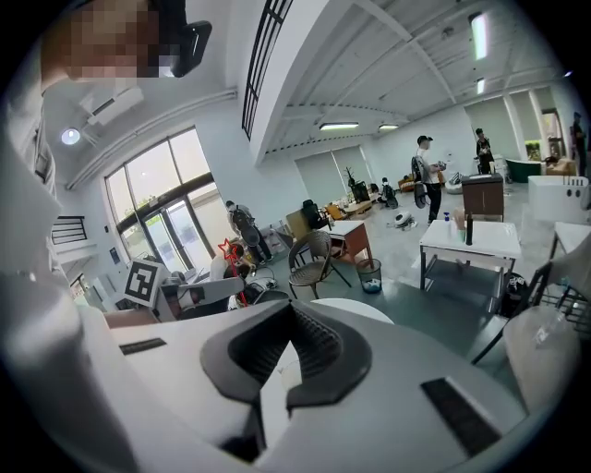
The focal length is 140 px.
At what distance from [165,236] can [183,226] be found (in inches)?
23.63

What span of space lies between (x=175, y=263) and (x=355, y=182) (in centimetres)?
663.5

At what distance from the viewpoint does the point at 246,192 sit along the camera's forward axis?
3739mm

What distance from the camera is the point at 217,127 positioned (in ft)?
10.68

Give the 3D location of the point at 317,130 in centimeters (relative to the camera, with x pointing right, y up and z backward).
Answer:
(63.7, 279.5, -336.3)

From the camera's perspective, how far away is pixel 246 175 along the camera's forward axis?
145.64 inches

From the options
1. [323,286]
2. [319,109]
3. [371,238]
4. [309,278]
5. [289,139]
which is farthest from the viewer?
[289,139]

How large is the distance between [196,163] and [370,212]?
5.71 metres

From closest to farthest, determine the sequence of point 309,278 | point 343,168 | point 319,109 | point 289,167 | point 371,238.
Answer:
point 309,278 → point 319,109 → point 371,238 → point 289,167 → point 343,168

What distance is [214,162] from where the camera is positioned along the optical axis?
3376 millimetres

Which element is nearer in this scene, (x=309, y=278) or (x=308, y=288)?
(x=309, y=278)

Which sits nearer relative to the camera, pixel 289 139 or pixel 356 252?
pixel 356 252

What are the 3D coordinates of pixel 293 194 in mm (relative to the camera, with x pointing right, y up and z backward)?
(-35, 1131, -4208)

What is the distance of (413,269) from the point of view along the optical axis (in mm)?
1521

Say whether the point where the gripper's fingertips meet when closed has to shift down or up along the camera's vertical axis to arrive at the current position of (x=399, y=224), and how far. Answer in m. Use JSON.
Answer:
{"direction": "up", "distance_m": 0.210}

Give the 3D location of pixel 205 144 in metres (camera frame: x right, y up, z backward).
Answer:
(-2.550, 2.486, -3.220)

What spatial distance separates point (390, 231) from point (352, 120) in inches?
124.78

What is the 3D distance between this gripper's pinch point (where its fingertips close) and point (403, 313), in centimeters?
126.9

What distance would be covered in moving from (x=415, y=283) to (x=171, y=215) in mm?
5417

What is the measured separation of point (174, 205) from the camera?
10.574 ft

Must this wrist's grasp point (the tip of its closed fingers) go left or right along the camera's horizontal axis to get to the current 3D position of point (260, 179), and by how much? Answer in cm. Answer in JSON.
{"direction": "left", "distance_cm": 96.4}

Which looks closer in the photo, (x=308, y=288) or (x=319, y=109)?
(x=308, y=288)

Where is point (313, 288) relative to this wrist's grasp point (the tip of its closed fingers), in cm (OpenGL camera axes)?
(16.8, -43.0, -100.5)

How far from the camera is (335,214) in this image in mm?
3932

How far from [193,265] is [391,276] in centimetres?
464.0

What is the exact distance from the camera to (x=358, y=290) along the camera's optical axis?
129.8 centimetres

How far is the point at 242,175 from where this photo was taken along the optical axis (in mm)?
3665
